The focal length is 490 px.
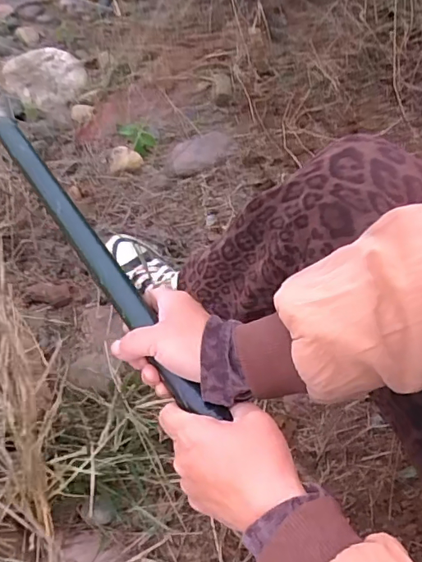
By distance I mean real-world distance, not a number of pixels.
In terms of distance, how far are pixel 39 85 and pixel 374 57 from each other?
68.2 cm

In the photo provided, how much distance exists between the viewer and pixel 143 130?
1.00m

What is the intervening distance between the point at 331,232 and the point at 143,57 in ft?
2.77

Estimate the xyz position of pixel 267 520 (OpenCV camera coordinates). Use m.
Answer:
(0.032, 0.139, 0.265)

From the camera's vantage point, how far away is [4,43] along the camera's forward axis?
1.17m

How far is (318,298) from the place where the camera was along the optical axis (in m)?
0.32

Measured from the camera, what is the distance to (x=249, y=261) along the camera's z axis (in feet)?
1.66

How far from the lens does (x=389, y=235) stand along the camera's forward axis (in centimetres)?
33.1

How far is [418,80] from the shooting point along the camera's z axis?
3.190 ft

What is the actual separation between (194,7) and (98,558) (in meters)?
1.10

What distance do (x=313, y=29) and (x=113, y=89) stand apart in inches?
17.55

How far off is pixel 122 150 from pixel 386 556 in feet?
2.88

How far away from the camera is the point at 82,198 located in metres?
0.95

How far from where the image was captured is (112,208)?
0.93m

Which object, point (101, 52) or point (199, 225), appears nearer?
point (199, 225)

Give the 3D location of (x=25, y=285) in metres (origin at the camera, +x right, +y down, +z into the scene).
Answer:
(-0.301, 0.013, 0.843)

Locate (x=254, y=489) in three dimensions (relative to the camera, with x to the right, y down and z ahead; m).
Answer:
(0.026, 0.126, 0.279)

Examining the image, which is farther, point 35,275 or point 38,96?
point 38,96

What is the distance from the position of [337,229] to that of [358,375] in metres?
0.12

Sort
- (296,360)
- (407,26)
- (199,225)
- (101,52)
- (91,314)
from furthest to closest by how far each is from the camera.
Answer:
1. (101,52)
2. (407,26)
3. (199,225)
4. (91,314)
5. (296,360)

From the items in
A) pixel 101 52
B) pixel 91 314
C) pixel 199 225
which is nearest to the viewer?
pixel 91 314

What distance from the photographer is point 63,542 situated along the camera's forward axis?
63.5 cm

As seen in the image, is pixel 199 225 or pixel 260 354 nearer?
pixel 260 354
